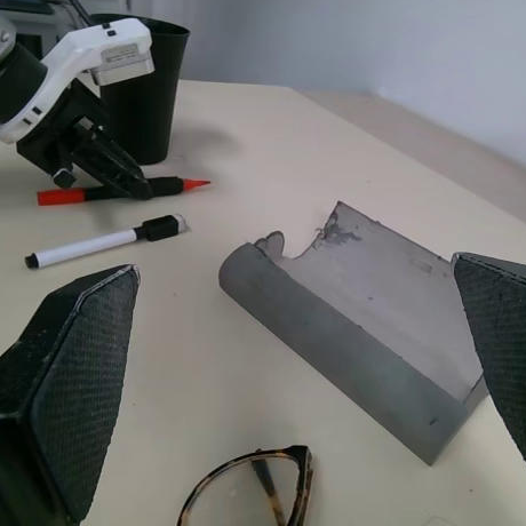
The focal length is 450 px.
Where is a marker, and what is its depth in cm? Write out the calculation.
Pixel: (162, 228)
Endpoints: (25, 262), (186, 222)
Size in pixels = √((186 - 25)² + (262 - 222)²) = 166 px
True size ≈ 11.3 cm
Distance from the camera = focal length × true size / size in pixels = 450 × 11.3 / 166 = 30.6 cm
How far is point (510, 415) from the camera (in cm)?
8.0
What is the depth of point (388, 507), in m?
0.180
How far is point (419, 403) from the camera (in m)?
0.215
